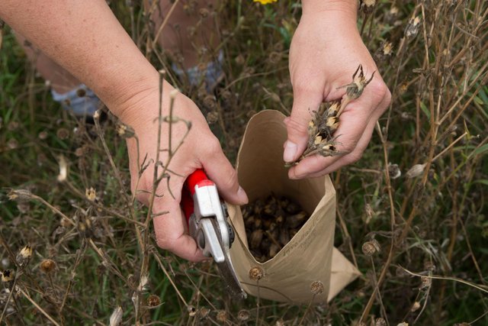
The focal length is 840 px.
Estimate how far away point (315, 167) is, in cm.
78.1
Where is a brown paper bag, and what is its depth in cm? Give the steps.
Pixel: (307, 241)
Edges: (255, 114), (310, 301)
Size in pixels = √((310 - 255)² + (301 - 114)²) = 195 px
Actual size ≈ 19.5 cm
Distance = focal length × actual size / size in pixels = 840 × 19.5 / 195 = 84.0 cm
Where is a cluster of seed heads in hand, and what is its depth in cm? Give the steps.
Pixel: (331, 120)
Edges: (291, 166), (362, 66)
Size in pixels = √((362 - 291)² + (166 - 66)²) = 123 px
Actual size ≈ 10.9 cm
Distance = focal length × actual size / size in pixels = 840 × 10.9 / 123 = 74.4 cm
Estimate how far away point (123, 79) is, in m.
0.792
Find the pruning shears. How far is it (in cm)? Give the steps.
Pixel: (210, 225)
Edges: (192, 173), (236, 297)
Size in pixels = √((236 - 192)² + (297 - 173)²) = 132 px
Actual size ≈ 11.5 cm
Distance = focal length × actual size / size in pixels = 840 × 11.5 / 132 = 73.2 cm
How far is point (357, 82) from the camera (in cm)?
72.8
